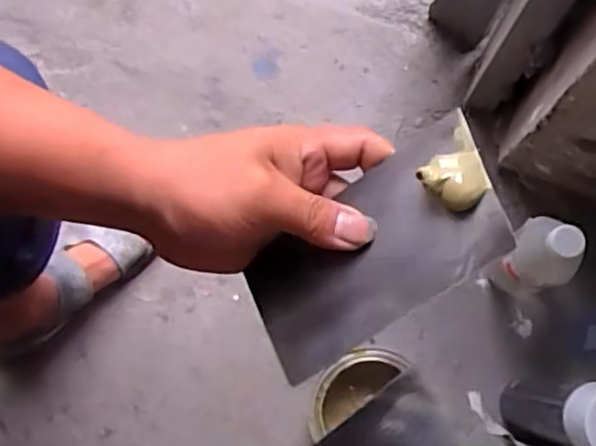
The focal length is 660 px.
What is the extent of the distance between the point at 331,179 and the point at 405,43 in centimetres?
61.5

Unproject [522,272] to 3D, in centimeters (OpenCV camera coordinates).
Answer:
(23.3, 5.2, 68.0)

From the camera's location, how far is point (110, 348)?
816 mm

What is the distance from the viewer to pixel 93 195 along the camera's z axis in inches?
13.06

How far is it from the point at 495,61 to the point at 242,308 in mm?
418

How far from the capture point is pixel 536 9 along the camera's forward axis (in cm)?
63.5

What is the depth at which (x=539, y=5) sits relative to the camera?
62.7cm

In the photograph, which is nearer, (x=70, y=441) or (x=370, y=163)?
(x=370, y=163)

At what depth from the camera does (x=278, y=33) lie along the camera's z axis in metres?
0.901

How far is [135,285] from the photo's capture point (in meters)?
0.833

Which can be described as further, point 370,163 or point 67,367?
point 67,367

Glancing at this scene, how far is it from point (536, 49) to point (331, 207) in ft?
1.512

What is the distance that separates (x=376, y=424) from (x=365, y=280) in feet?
0.238

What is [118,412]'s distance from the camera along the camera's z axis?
31.50 inches

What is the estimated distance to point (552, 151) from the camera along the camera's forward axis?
735 mm

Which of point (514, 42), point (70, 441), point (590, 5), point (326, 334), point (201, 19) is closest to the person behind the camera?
point (326, 334)

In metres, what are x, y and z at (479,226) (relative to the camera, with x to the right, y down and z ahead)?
(0.082, 0.001, 0.297)

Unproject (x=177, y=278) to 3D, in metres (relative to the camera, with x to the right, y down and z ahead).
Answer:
(-0.150, 0.069, 0.833)

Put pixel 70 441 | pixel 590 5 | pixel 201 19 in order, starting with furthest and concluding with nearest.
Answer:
pixel 201 19
pixel 70 441
pixel 590 5

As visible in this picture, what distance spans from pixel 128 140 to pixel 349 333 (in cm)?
14.1

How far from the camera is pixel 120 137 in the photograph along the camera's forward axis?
0.325 metres

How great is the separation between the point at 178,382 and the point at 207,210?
1.822 feet

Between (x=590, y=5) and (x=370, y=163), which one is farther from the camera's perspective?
(x=590, y=5)
